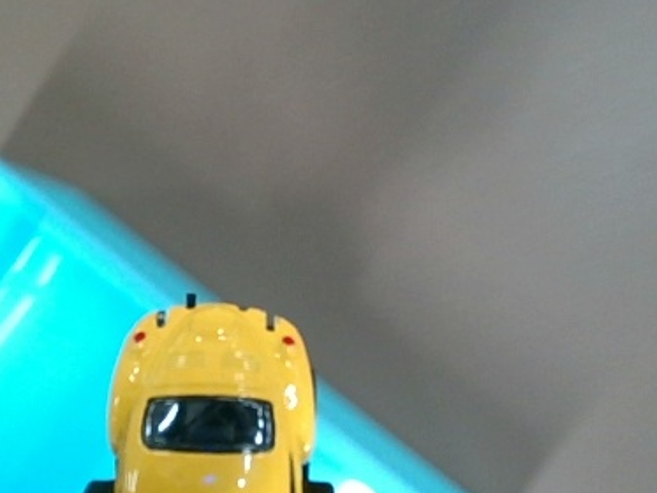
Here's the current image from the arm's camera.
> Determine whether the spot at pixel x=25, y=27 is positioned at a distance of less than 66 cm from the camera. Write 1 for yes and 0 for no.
1
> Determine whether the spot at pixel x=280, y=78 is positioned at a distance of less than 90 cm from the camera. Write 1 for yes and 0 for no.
1
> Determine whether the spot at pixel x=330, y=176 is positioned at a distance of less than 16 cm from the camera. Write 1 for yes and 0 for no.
0
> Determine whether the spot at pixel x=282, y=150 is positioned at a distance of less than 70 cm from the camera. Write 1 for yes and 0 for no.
1
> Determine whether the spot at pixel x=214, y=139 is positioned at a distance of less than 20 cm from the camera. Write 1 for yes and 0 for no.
0
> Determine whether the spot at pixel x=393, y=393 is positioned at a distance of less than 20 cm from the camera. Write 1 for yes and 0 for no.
0
